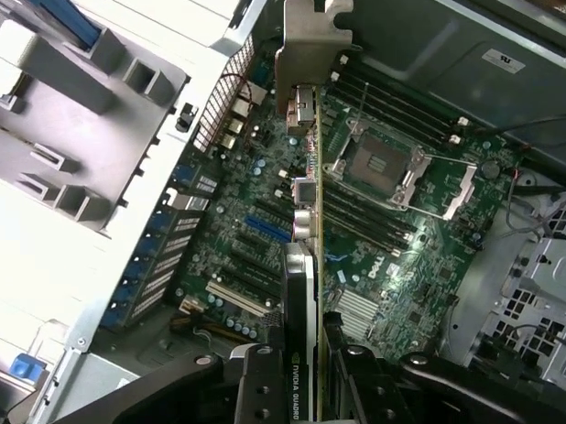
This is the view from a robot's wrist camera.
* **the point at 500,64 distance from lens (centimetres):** 29.1
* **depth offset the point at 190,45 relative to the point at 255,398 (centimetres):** 33.3
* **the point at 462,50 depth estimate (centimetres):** 29.9
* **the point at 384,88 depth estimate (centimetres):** 39.2
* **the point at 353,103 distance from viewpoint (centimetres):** 39.2
